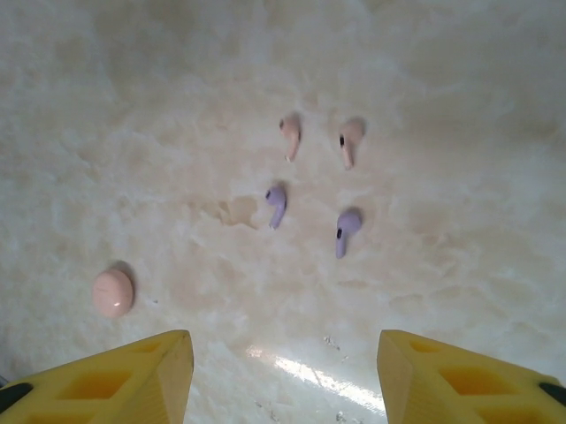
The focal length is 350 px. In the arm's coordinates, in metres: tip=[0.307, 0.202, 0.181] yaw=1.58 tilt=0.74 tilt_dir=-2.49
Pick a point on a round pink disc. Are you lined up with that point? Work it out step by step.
Round pink disc: at (113, 292)
Going straight down, the gripper lands at: (398, 292)
Gap right in the image ≈ -0.265 m
Gap up in the image ≈ -0.012 m
Image right, in the arm's axes = (cos(yaw), sin(yaw)) = (cos(1.58), sin(1.58)) = (-0.009, 1.000)
Image up, in the arm's axes = (-sin(yaw), cos(yaw)) = (-1.000, -0.009)
Move = gap right · image right + gap up · image up = -0.265 · (-0.009, 1.000) + (-0.012) · (-1.000, -0.009) = (0.014, -0.265) m
New position = tip + move = (0.307, 0.202) + (0.014, -0.265) = (0.321, -0.063) m
Distance to move = √(0.014² + (-0.265)²) = 0.265 m
Lined up (within 0.02 m)? 0.265 ≥ 0.02, so no
